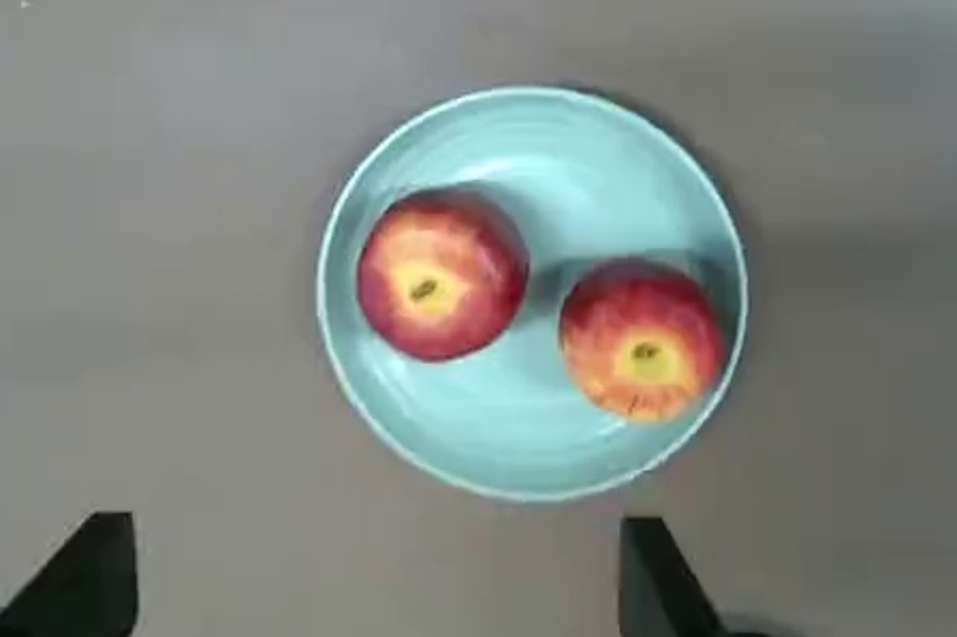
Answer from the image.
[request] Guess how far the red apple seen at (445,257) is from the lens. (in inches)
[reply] ~13.5in.
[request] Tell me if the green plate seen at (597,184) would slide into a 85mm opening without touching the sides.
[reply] No.
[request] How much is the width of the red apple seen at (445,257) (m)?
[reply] ~0.072m.
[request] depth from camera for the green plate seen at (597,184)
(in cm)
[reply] ~38.6cm.
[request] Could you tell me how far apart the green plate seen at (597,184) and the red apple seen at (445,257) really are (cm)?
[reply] ~9.0cm.
